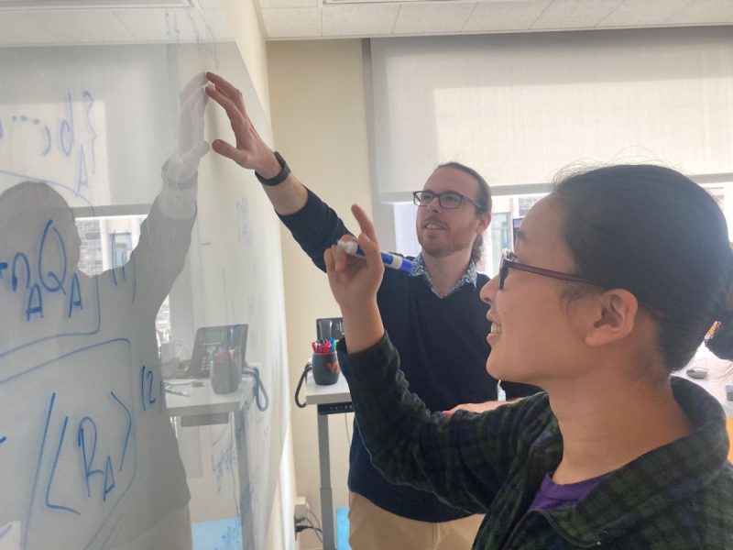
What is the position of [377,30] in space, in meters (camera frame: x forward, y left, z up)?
(2.53, -0.06, 1.24)

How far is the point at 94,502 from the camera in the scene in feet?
1.34

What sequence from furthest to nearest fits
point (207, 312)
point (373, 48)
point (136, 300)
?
point (373, 48) > point (207, 312) > point (136, 300)

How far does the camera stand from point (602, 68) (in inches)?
109

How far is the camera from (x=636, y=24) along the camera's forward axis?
2625 millimetres

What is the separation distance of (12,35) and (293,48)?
2534mm

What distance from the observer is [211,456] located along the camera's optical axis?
762 millimetres

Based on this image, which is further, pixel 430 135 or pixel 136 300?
pixel 430 135

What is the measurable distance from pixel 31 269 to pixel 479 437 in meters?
0.71

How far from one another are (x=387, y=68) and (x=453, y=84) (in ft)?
1.22

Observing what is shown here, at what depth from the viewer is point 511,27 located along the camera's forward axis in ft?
8.57

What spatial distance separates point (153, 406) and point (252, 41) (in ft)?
5.67

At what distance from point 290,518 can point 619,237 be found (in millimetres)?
2117

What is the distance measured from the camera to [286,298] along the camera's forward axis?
2.71 metres

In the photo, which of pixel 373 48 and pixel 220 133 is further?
pixel 373 48

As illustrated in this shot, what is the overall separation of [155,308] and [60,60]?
11.0 inches

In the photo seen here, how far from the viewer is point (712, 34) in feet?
9.18

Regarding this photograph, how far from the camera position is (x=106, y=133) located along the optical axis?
1.58ft

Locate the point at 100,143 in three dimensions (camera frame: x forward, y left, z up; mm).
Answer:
(464, 248, 122)

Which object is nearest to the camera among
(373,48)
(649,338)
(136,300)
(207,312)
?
(136,300)

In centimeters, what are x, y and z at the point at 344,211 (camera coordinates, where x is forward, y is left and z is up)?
(275, 12, 35)

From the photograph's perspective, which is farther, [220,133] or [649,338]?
[220,133]

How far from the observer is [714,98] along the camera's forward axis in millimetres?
2822
